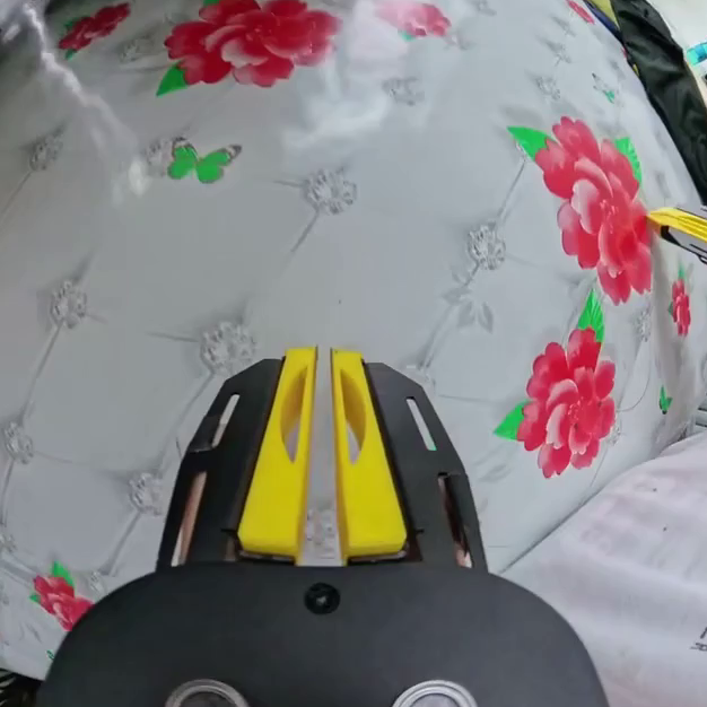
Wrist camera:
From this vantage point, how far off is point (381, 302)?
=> ~20.0 cm
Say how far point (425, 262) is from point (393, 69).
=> ~17.2 cm
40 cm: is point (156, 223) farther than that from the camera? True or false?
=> False
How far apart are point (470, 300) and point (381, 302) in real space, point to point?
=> ~6.5 cm
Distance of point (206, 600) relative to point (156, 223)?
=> ~20.7 cm
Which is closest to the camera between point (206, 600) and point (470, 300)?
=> Point (206, 600)
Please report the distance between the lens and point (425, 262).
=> ~20.5 cm
